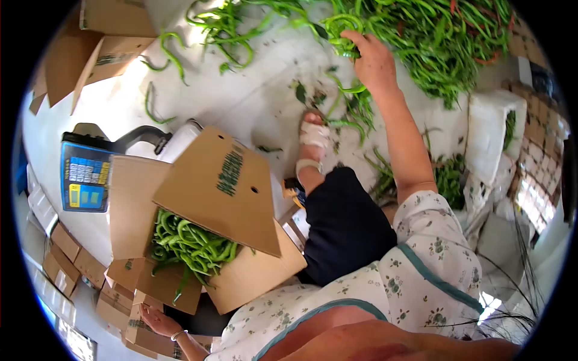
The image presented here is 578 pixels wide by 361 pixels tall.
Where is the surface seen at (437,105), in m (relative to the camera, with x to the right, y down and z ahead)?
(0.594, -0.321, 0.552)

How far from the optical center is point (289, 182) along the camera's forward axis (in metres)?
0.63

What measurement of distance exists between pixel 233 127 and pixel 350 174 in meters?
0.37

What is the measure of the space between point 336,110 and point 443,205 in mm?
429

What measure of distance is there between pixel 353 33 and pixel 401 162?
238 millimetres

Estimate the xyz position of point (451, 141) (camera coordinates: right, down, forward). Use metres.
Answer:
(0.770, -0.201, 0.653)

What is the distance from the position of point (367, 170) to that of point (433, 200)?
476 millimetres

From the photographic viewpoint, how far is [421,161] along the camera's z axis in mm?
265

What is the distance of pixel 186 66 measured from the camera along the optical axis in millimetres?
380

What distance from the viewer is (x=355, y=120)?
0.56m

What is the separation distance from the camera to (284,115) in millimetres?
522

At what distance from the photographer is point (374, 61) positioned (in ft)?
0.72

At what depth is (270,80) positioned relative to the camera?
1.520 feet

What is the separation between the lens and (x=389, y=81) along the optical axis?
23.0cm

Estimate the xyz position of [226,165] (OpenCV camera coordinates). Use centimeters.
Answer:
(-12.7, -3.0, 32.2)

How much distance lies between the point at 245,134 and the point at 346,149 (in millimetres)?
339

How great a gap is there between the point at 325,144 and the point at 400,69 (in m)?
0.39

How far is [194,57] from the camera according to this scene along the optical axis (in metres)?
0.36
